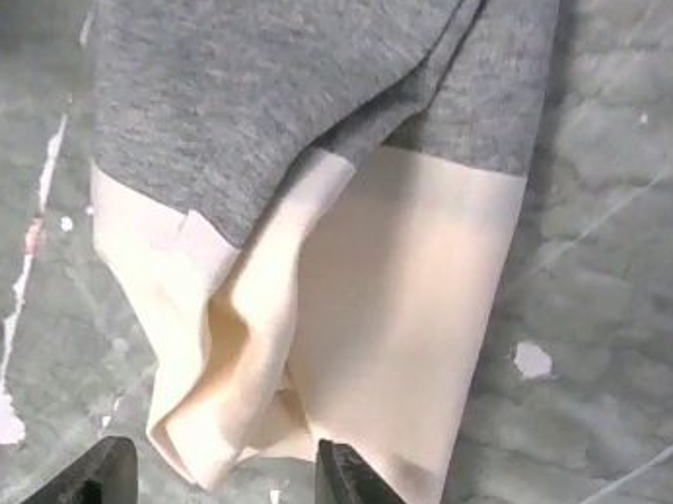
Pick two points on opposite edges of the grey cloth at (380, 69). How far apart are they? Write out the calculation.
True size ≈ 8.1 cm
Opposite edges: (98, 69), (545, 69)
Apparent size = 545 - 98 = 447 px
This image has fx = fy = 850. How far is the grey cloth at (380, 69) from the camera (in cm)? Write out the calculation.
Depth = focal length * true size / apparent size = 850 * 8.1 / 447 = 15.4 cm
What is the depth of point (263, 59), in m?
0.148
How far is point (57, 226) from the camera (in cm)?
20.5
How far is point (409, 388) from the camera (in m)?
0.160
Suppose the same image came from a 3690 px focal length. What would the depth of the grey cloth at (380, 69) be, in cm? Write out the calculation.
Depth = focal length * true size / apparent size = 3690 * 8.1 / 447 = 66.9 cm
